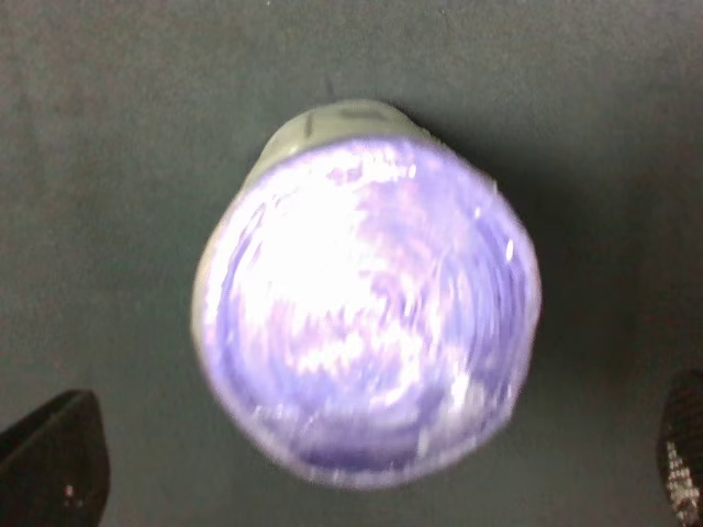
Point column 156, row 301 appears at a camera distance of 248 mm.
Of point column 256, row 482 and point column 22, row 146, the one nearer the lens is point column 22, row 146.
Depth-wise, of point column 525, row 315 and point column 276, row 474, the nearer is point column 525, row 315.
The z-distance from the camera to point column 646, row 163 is 246 mm.
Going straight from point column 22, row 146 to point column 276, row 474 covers 156 mm.
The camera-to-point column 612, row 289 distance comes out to 259 mm.
